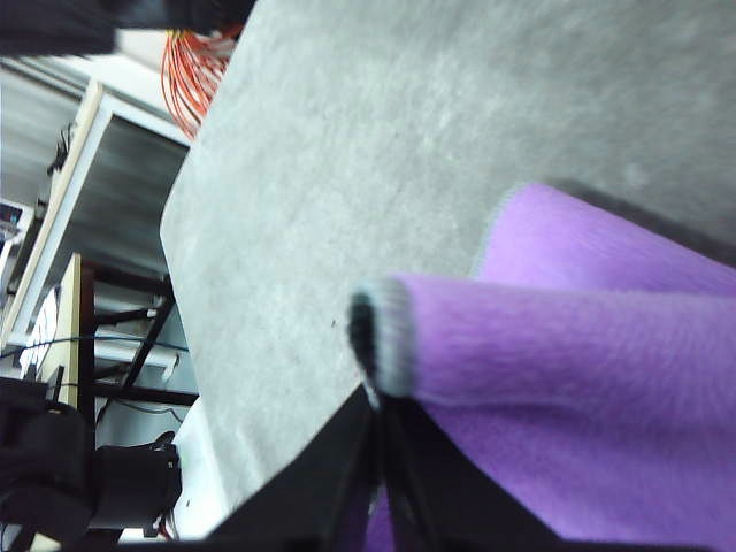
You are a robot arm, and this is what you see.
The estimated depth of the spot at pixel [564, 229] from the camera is 180 millimetres.
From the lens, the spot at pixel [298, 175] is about 414 millimetres away.
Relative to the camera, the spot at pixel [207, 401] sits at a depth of 427 millimetres.
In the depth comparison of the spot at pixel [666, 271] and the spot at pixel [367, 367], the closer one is the spot at pixel [367, 367].
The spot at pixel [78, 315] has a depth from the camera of 1092 millimetres.
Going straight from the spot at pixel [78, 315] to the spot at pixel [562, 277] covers 1150 millimetres.
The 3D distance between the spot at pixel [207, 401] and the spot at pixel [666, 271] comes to 368 millimetres.
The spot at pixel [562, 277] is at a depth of 174 millimetres.
